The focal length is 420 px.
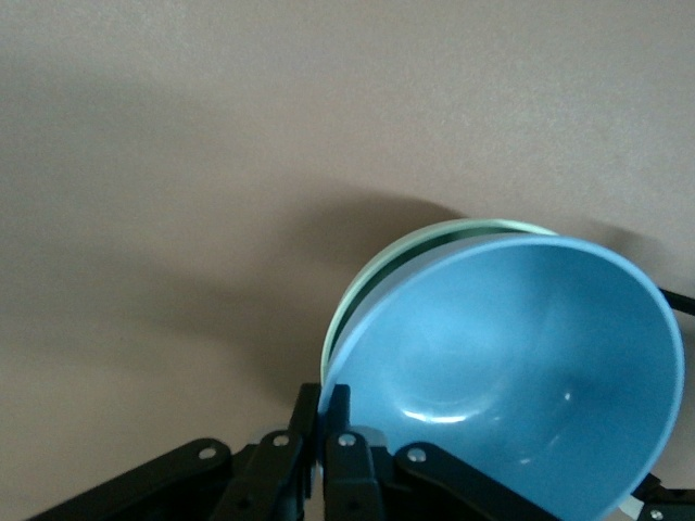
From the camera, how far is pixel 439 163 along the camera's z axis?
208 millimetres

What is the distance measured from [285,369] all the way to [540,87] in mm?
196

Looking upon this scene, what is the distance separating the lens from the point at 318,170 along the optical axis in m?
0.20

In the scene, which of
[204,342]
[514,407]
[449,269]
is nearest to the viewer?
[449,269]

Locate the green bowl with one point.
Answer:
(434, 242)

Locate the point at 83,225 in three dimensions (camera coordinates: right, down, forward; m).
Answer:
(-0.132, -0.020, 0.205)

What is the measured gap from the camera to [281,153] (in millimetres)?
201

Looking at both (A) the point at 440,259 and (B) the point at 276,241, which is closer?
(A) the point at 440,259

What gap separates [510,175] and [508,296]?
6.6cm

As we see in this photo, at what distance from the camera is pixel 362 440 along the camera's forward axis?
0.12m

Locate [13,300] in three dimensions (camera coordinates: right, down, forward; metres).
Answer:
(-0.173, 0.018, 0.214)

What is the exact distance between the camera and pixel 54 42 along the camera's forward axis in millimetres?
180

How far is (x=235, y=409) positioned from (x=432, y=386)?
11.7cm

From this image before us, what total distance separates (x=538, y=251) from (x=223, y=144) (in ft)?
0.48

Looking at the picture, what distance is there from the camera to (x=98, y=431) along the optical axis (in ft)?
0.80

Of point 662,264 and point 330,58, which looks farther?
point 662,264

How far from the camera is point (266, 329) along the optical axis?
0.753 ft

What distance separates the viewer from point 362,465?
0.10 m
